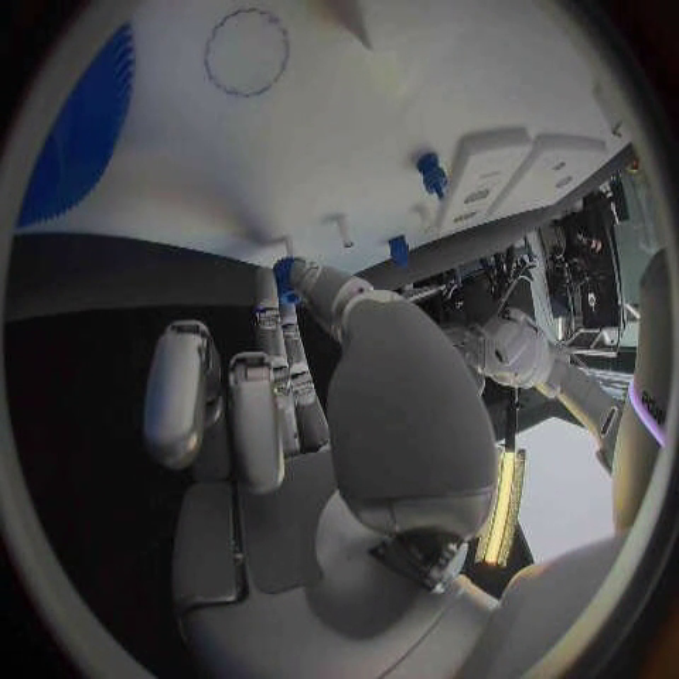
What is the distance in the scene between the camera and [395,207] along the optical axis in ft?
0.440

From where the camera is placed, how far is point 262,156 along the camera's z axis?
0.205 ft

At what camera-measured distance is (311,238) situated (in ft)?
0.476

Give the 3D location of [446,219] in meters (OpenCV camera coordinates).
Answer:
(0.111, -0.095, 0.156)

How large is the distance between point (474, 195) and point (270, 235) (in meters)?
0.165

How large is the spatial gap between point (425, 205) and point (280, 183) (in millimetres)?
124

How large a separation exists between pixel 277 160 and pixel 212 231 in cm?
5.3

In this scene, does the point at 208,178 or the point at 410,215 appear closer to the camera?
the point at 208,178

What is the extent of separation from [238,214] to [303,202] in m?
0.038

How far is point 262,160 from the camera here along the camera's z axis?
0.064 meters

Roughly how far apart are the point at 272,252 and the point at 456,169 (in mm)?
144

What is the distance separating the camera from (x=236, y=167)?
62mm

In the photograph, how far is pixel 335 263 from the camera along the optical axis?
0.219 m

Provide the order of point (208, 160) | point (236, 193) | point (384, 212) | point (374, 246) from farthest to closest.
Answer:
point (374, 246) → point (384, 212) → point (236, 193) → point (208, 160)

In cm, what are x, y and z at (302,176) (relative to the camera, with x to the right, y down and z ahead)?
(-1.6, -6.5, 8.1)

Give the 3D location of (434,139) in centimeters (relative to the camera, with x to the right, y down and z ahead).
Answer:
(5.3, -8.5, 7.1)

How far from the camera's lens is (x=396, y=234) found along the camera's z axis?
0.185 m

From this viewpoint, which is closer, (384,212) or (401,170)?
(401,170)

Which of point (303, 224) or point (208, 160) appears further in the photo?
point (303, 224)

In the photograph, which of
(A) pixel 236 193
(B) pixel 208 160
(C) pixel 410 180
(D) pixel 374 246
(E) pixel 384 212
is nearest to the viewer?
(B) pixel 208 160

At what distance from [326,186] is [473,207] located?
0.479 feet

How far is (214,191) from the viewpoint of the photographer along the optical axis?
0.221 ft

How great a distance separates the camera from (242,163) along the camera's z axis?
61 millimetres
